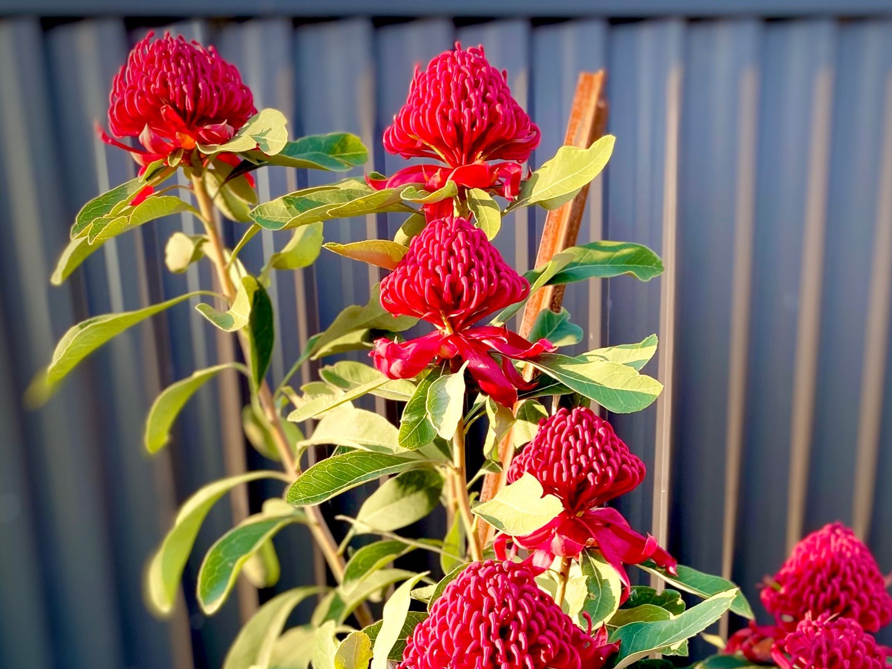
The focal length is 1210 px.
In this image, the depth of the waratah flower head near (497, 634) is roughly 738 millimeters.
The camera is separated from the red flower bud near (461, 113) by 842 millimeters.
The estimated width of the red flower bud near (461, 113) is 97 millimeters.
